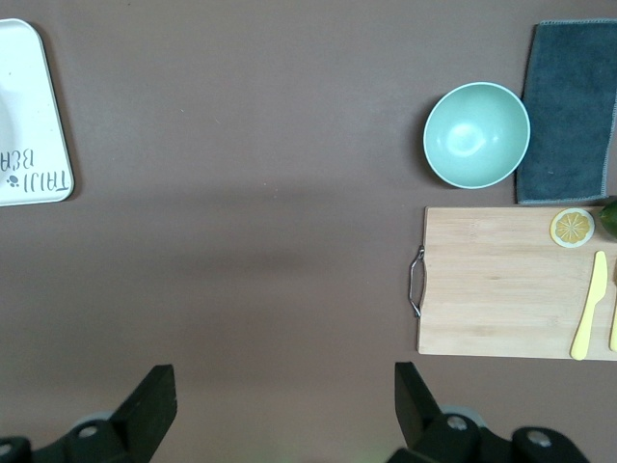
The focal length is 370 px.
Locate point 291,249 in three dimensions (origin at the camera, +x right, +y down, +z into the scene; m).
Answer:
(-0.030, 0.026, 0.586)

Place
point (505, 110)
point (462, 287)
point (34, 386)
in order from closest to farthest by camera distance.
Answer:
point (505, 110) < point (462, 287) < point (34, 386)

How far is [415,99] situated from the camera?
20.58 inches

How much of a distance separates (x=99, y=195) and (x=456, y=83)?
1.854ft

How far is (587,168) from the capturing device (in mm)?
520

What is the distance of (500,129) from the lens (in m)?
0.497

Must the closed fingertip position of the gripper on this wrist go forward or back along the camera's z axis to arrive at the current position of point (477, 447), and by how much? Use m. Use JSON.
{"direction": "back", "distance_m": 0.068}

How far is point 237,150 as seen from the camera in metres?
0.559

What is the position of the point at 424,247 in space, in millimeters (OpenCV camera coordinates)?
(170, 22, 557)

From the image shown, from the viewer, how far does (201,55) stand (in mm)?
534

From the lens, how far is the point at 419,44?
50.7 centimetres

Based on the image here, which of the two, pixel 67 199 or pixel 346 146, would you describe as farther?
pixel 67 199

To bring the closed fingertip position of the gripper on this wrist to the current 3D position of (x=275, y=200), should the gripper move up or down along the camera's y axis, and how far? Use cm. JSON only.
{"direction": "up", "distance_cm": 11.0}

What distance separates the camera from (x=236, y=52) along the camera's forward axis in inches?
20.81

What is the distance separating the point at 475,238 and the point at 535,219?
87 millimetres

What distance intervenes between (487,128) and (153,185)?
0.497 m

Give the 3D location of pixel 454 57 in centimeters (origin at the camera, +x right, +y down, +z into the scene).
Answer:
(19.7, -24.0, 50.6)

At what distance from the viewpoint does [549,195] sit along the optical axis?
531 mm

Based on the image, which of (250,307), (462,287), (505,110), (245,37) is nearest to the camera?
(505,110)

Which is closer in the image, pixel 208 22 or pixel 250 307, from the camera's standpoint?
pixel 208 22

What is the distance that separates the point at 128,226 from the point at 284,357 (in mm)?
335

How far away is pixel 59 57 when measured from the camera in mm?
552

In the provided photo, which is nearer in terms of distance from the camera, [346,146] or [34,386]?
[346,146]

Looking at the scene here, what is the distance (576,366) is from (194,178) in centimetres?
66.7

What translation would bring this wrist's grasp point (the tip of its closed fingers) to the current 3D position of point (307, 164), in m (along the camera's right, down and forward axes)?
(0.005, -0.162, 0.392)

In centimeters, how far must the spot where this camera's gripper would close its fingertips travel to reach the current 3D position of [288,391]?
52.2

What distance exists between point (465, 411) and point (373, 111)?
505 mm
